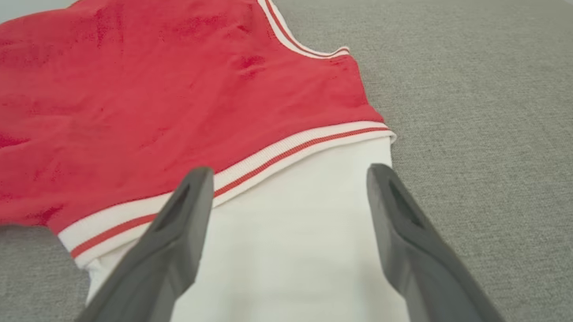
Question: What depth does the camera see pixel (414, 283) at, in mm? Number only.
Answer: 74

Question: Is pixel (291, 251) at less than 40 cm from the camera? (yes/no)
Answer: Yes

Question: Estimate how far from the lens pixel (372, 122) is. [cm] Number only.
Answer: 21.1

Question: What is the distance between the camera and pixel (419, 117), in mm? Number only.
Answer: 225

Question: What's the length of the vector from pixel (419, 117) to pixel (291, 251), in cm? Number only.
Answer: 11.7

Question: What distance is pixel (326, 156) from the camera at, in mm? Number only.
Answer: 199

